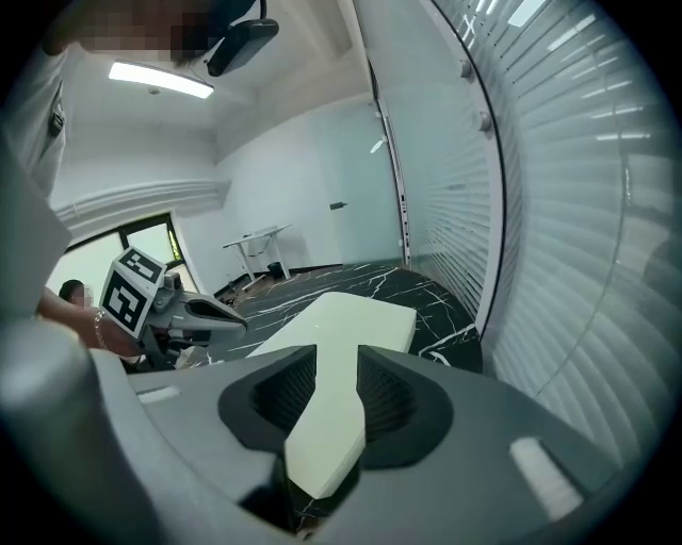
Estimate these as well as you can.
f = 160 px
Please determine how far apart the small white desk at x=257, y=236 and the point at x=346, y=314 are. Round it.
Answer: About 6 ft.
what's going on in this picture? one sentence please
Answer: a gripper is holding a pale, flat object over a dark marble-patterned table in a white room, with another gripper carrying black-and-white markers off to the left.
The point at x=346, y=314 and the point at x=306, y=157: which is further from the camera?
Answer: The point at x=306, y=157.
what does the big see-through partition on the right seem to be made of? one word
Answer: glass
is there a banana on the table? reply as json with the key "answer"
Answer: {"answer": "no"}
